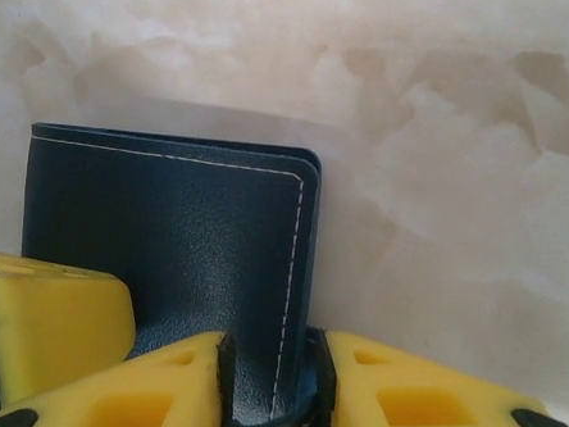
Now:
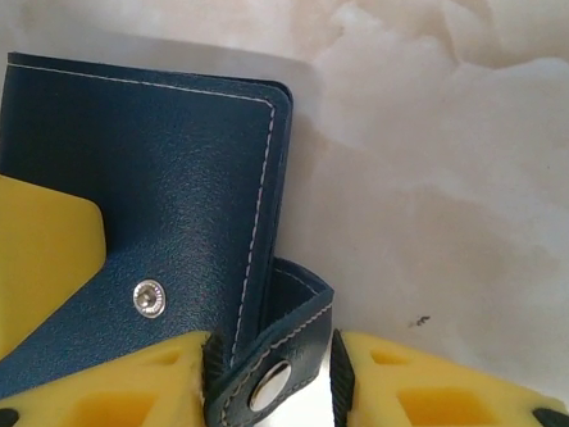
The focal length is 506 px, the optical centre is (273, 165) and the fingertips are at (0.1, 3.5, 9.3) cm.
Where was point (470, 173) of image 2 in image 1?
[555, 270]
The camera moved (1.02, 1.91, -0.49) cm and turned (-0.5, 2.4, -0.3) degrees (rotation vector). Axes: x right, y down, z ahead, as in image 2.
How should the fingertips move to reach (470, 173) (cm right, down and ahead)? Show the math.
Match in image 1: (555, 270)
Lens distortion: small
Corrected for the turn = (555, 270) rotated by (0.5, -2.4, 0.3) degrees = (527, 265)
Disparity in y = 265 - 173 = 92 px
Pixels from centre = 265 - 165 = 100 px
Depth = (focal length * move down - pixels from centre * move ahead) / disparity = (506 * 1.91 - 100 * (-0.49)) / 92 = (966.46 - (-49)) / 92 = 1015.46 / 92 = 11.0 cm
Right of the camera = (x - centre x) * depth / focal length = (470 - 273) * 11.0 / 506 = 4.3 cm
Down from the camera = (y - centre y) * depth / focal length = (173 - 165) * 11.0 / 506 = 0.2 cm
Offset = (right, down, depth) - fingertips = (4.3, 0.2, 11.0) - (0.1, 3.5, 9.3) = (4.2, -3.3, 1.7) cm
Between the fingers? no
